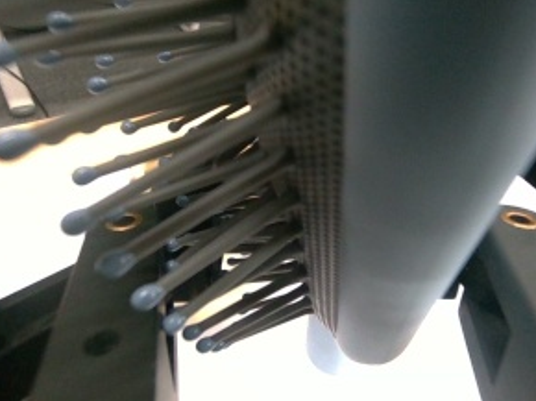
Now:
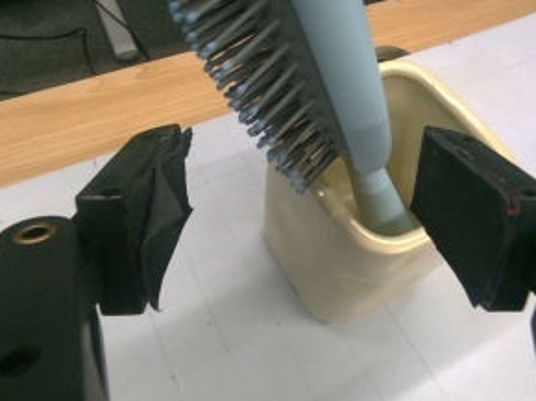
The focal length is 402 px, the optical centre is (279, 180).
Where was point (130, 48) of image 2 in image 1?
[26, 103]
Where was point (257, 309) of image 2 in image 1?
hidden
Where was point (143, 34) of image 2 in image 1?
[41, 89]
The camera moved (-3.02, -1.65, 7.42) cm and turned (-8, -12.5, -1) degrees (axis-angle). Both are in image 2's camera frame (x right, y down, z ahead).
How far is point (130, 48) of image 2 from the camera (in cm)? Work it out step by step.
In image 1: (26, 103)
Lens distortion: small
With the camera's turn undone = (26, 103) rotated by (8, 12.5, 1) degrees = (131, 51)
Parallax in y = 51 - 48 = 3 px, too small to triangulate
Depth by eye ≈ 124.0 cm
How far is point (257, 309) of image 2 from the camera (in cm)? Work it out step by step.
In image 1: hidden, so can't triangulate
Depth by eye ≈ 22.3 cm
